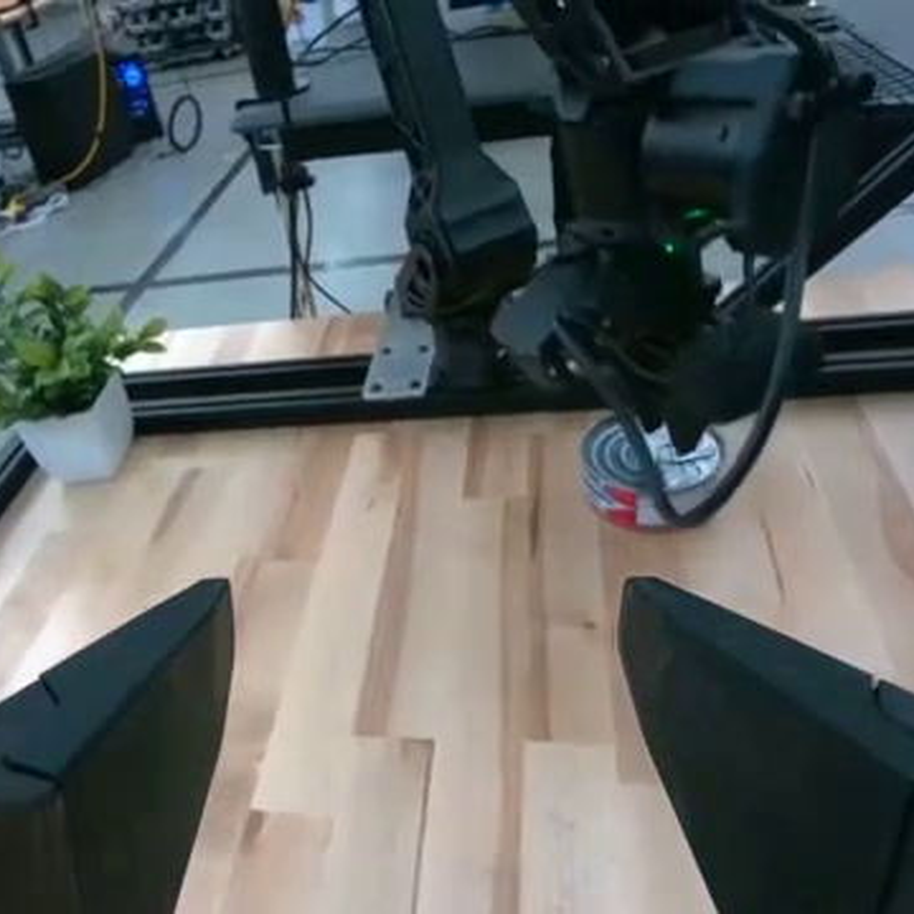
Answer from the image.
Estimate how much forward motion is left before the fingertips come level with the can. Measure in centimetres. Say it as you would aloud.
thirty-eight centimetres
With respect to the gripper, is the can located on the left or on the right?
right
